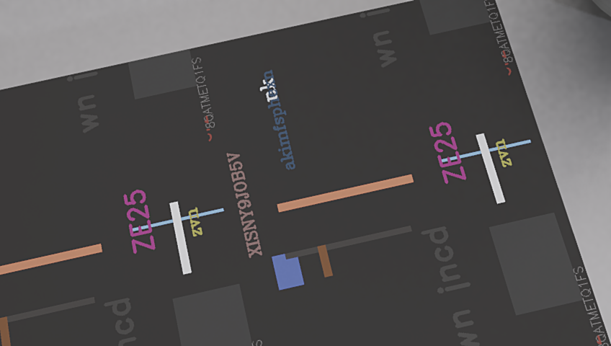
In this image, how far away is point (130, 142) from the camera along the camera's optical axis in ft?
1.229

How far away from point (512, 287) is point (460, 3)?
9.3 centimetres

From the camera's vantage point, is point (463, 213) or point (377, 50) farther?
point (377, 50)

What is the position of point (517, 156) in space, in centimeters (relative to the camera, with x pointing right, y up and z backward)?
(6.2, 0.5, -36.7)

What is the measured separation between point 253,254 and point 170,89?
5.9cm

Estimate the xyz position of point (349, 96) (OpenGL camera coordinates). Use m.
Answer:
(0.013, 0.023, -0.377)

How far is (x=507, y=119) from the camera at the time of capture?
372mm

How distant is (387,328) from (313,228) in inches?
1.41

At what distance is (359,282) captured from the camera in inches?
13.91

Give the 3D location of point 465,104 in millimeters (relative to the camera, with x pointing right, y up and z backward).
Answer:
(47, 20, -375)

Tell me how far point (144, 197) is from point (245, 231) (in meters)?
0.032

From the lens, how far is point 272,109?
14.84 inches

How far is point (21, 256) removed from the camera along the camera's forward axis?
361 millimetres

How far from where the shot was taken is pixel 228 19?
0.419 m

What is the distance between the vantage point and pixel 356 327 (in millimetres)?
348

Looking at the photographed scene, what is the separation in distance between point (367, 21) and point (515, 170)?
2.60 inches

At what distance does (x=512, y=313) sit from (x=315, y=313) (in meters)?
0.054

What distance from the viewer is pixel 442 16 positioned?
0.387m

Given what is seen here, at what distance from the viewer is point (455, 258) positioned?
0.355 meters
